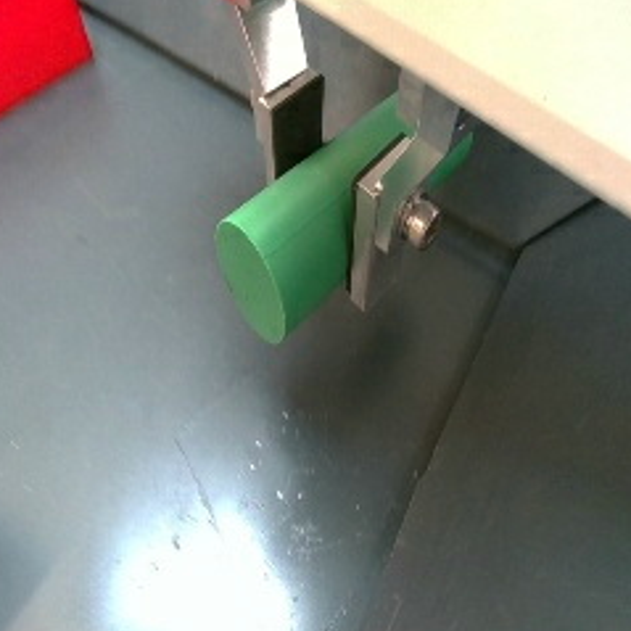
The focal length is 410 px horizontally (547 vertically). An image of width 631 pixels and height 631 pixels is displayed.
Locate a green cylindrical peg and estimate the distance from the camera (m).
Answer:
(304, 225), 0.118 m

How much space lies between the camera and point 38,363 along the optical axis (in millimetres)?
172

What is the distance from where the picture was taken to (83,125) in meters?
0.250

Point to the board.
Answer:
(22,51)

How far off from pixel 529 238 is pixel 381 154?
3.89 inches

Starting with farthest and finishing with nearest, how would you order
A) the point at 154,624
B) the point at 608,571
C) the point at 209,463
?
the point at 209,463
the point at 154,624
the point at 608,571

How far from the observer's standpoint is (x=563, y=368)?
0.135 meters

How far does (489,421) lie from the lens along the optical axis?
14.0cm

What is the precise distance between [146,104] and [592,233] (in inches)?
9.89

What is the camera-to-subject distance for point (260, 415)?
0.163 metres

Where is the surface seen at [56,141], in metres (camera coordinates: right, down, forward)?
(-0.153, -0.078, 0.242)

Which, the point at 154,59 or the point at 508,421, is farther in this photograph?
the point at 154,59

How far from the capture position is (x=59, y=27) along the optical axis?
26.3cm

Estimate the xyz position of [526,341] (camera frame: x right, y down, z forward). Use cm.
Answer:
(7.9, 0.7, 15.4)

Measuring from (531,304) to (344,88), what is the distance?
0.129 meters

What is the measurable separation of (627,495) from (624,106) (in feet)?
0.254

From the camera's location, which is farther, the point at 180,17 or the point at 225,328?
the point at 180,17

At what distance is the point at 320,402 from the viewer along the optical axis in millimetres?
166

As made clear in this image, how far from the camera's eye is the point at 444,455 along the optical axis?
143 millimetres
